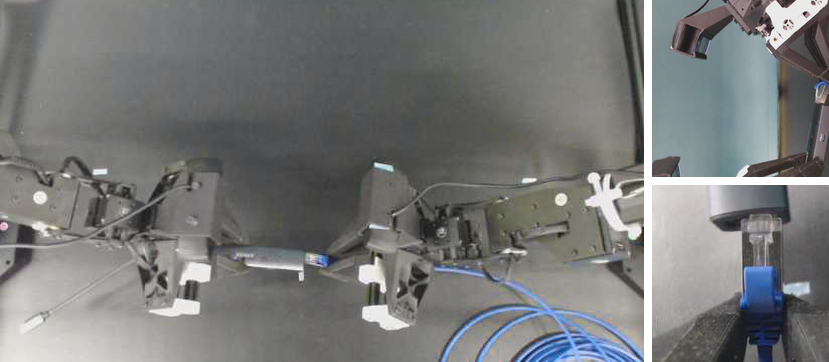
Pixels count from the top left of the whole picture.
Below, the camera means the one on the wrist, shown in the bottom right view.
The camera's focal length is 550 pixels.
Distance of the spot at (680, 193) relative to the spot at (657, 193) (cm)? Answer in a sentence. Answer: The estimated distance from the spot at (680, 193) to the spot at (657, 193) is 0.9 centimetres.
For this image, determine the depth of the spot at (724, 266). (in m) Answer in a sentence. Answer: In camera coordinates, the spot at (724, 266) has a depth of 0.201 metres.
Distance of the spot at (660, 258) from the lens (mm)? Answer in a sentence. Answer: The z-distance from the camera to the spot at (660, 258) is 208 millimetres.
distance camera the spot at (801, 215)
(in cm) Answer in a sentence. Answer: Looking through the camera, the spot at (801, 215) is about 19.7 centimetres away.
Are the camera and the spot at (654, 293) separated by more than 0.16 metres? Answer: Yes
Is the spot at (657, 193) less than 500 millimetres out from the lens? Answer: Yes
